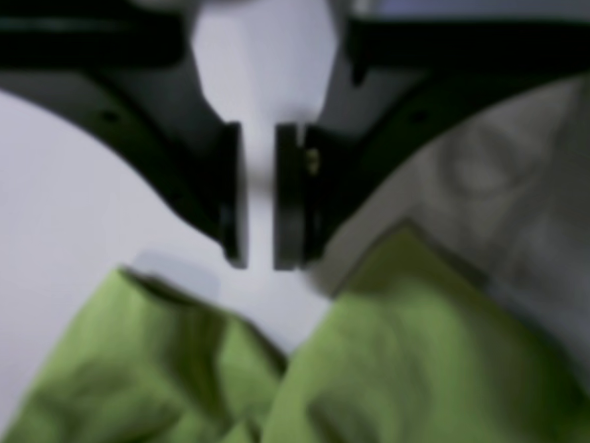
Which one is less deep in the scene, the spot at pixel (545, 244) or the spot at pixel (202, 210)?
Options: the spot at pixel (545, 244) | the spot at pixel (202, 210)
the spot at pixel (202, 210)
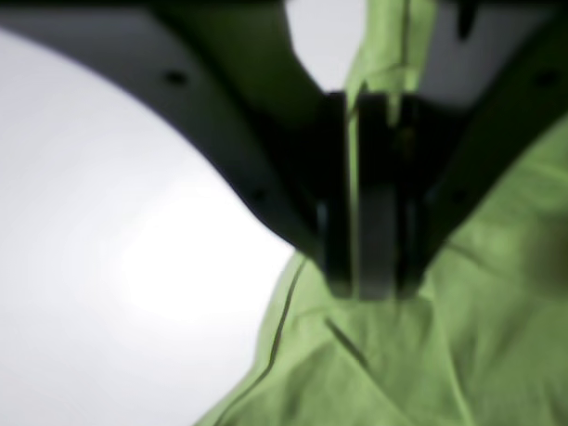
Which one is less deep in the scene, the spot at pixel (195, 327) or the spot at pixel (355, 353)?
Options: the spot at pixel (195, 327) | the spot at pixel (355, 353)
the spot at pixel (355, 353)
